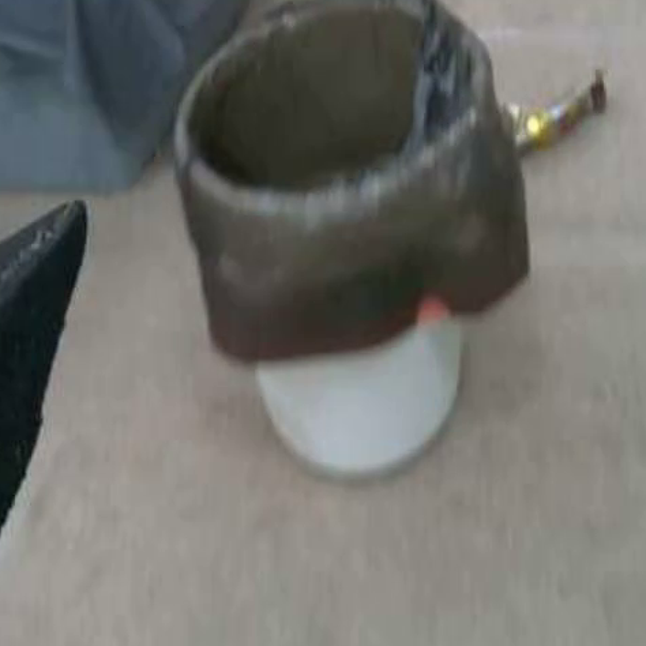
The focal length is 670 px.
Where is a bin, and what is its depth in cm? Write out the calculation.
Pixel: (355, 260)
Opposite edges: (199, 264), (522, 195)
Size in the image = √((522 − 199)² + (264 − 195)²) = 330 px
Physical size ≈ 25.1 cm
Depth = focal length × physical size / size in the image = 670 × 25.1 / 330 = 51.0 cm
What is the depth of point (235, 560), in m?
0.593
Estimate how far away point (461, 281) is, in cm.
51.3
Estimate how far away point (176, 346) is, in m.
0.772
